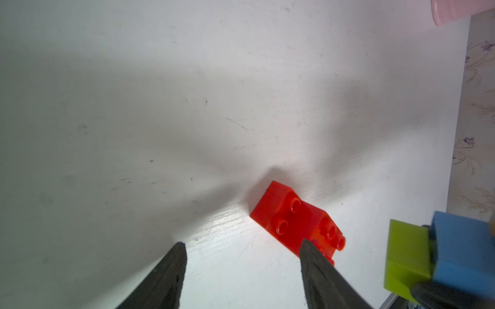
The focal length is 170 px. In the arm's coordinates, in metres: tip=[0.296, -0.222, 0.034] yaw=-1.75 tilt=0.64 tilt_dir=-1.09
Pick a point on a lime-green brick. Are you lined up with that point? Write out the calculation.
Lime-green brick: at (408, 271)
Going straight down, the gripper lands at: (226, 229)
Gap right in the image ~ 0.089 m
Gap up in the image ~ -0.018 m
Image right, in the arm's axes = (cos(yaw), sin(yaw)) = (cos(-1.75), sin(-1.75)) = (-0.178, -0.984)
Image up, in the arm's axes = (-sin(yaw), cos(yaw)) = (0.984, -0.178)
Move = gap right * image right + gap up * image up = 0.089 * (-0.178, -0.984) + (-0.018) * (0.984, -0.178) = (-0.034, -0.084) m
New position = tip + move = (0.296, -0.222) + (-0.034, -0.084) = (0.262, -0.306) m
Length of the move = sqrt((-0.034)**2 + (-0.084)**2) = 0.091 m
Lined up (within 0.02 m)? 0.091 >= 0.02, so no
